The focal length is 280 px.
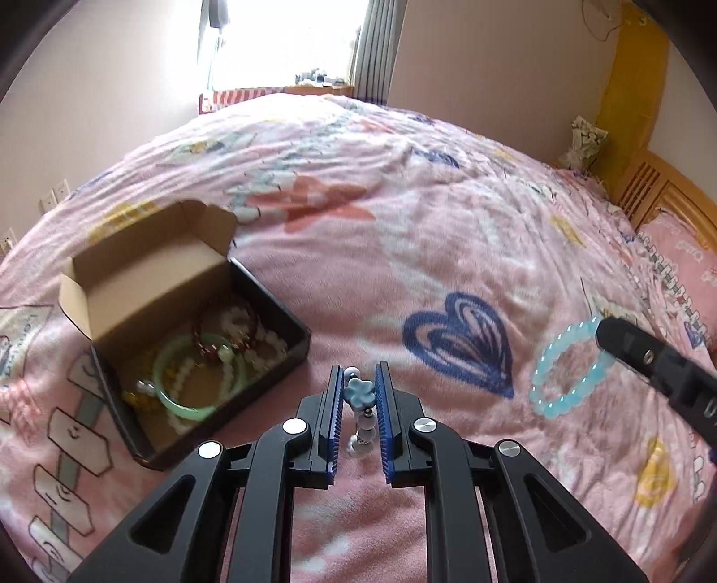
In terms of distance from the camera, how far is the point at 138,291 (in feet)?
0.59

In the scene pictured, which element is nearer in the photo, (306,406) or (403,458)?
(403,458)

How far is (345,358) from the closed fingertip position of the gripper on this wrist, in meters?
0.09

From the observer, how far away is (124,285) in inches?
7.23

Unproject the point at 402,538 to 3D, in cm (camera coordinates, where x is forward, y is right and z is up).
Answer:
(13.5, 3.0, -15.4)

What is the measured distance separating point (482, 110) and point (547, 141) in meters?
0.50

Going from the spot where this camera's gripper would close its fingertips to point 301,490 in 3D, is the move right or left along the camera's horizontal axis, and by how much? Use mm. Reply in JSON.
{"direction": "left", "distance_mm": 36}

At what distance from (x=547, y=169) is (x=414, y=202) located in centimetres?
106.9

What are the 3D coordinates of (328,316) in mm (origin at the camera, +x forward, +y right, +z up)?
(238, -24, -7)

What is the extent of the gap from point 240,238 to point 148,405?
20.7 centimetres

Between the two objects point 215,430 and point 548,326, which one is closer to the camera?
point 215,430

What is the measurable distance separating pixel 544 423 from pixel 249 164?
557 millimetres

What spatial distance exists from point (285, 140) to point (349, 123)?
0.943 ft

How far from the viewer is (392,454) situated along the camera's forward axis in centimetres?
7.1

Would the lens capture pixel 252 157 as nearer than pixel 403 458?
No

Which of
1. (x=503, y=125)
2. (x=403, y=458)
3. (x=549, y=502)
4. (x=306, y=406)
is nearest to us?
(x=549, y=502)

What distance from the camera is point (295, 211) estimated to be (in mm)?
330

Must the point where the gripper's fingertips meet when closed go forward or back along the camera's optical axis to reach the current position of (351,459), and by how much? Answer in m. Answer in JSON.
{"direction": "forward", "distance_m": 0.040}

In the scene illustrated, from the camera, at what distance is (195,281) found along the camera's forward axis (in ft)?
0.65

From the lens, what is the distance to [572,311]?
299mm

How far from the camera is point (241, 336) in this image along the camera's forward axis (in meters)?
0.20

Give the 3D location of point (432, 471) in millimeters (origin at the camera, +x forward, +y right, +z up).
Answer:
(63, 20, -43)

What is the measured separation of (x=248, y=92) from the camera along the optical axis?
1.41 meters

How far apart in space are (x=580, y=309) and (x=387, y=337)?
0.31 meters

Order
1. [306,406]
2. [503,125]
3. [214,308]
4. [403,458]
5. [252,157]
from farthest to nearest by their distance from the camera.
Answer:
[503,125]
[252,157]
[214,308]
[306,406]
[403,458]

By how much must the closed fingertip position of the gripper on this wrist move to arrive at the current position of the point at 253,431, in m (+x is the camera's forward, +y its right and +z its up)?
(0.038, -0.071, -0.051)

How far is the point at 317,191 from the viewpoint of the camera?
36.7 cm
